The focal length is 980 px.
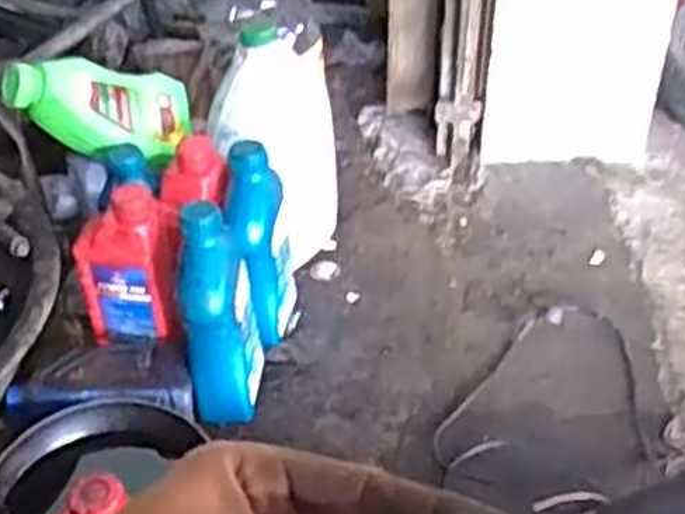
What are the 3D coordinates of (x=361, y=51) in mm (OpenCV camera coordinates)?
(28, -343, 1673)

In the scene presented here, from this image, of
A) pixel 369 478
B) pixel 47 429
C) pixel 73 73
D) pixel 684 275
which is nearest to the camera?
pixel 369 478

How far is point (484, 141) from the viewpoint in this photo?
4.640 feet

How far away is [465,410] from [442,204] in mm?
373

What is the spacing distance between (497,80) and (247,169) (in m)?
0.452

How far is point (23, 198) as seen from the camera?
112.8 centimetres

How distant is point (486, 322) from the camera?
3.788 feet

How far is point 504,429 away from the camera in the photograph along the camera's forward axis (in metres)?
1.038

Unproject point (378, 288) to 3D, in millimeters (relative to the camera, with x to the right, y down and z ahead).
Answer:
(43, 40, 1233)

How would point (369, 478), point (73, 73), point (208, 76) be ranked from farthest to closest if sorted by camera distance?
point (208, 76) > point (73, 73) > point (369, 478)

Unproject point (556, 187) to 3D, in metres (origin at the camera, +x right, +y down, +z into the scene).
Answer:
(0.281, -0.091, 1.354)

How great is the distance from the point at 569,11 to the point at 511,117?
15.9cm

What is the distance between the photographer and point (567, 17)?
51.77 inches

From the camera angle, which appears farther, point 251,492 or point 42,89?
point 42,89

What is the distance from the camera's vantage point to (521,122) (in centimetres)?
139.9

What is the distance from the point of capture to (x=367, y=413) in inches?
41.89

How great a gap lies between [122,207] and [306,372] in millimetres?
284

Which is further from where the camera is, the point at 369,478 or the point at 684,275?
the point at 684,275

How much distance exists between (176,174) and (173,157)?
0.083 ft

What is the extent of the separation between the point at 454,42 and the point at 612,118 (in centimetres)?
23.4

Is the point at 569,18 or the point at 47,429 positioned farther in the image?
the point at 569,18

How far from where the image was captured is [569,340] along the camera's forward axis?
1.119 metres

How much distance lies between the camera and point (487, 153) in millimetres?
1418
